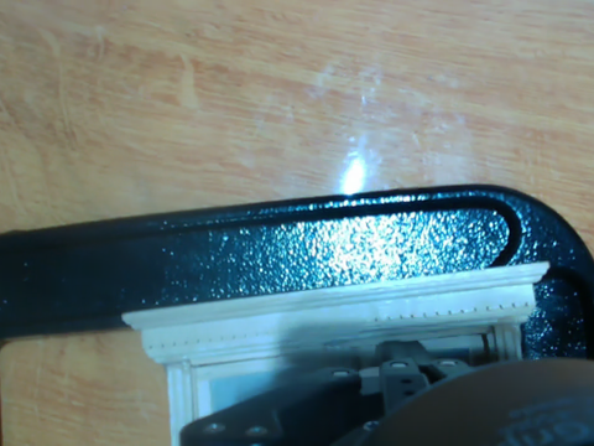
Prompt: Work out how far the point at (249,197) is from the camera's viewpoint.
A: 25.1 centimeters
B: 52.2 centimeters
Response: A

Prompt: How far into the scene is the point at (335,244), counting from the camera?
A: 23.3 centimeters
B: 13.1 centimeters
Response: A

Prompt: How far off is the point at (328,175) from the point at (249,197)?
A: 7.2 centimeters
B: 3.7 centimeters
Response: B

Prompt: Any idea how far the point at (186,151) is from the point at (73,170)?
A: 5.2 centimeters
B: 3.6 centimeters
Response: A

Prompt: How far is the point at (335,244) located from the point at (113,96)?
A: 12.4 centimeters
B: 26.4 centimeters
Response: A

